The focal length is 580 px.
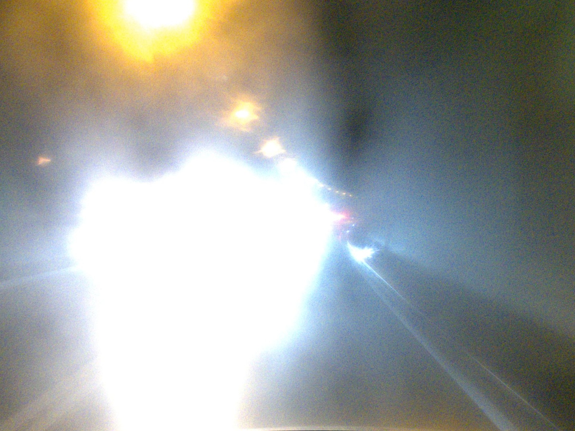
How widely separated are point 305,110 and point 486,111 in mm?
10984

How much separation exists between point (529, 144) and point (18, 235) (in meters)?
12.4

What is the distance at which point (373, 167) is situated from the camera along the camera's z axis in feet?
98.1

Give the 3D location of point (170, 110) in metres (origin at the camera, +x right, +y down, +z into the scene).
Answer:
(-4.15, -3.55, 20.72)

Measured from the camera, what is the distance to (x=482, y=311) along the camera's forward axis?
8.43 meters

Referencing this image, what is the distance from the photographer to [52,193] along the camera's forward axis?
662 inches

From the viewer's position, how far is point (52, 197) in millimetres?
17116

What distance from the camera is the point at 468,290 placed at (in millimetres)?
10657

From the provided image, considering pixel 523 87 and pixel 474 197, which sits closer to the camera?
pixel 523 87

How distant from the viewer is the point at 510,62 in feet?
27.9

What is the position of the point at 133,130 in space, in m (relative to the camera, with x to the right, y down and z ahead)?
(-5.72, -3.01, 21.81)

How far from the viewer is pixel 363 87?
16.8m

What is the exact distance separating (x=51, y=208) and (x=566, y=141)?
13.9 metres

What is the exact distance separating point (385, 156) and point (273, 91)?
797 centimetres

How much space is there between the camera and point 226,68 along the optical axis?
1511 cm

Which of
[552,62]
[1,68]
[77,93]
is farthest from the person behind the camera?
[77,93]

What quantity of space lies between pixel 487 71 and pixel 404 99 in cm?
669

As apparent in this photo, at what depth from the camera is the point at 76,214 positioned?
18450mm

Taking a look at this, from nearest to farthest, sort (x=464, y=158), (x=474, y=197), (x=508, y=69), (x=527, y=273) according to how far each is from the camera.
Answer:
1. (x=527, y=273)
2. (x=508, y=69)
3. (x=474, y=197)
4. (x=464, y=158)

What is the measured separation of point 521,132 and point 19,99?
11391 mm

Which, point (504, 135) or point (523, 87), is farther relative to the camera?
point (504, 135)

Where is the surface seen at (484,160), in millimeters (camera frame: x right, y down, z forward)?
(3664, -980, 10612)
